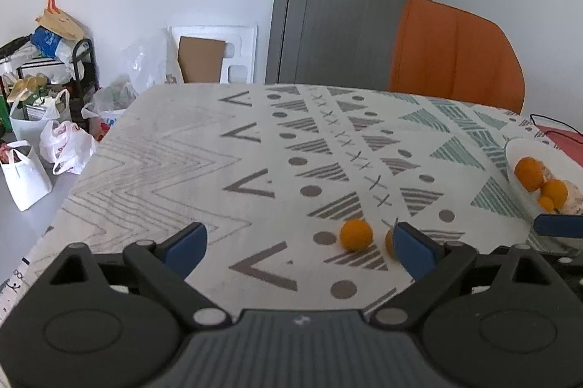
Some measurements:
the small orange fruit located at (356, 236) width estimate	2.5 centimetres
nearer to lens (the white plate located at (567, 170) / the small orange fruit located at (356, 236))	the small orange fruit
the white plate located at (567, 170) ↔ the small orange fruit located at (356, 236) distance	37.5 centimetres
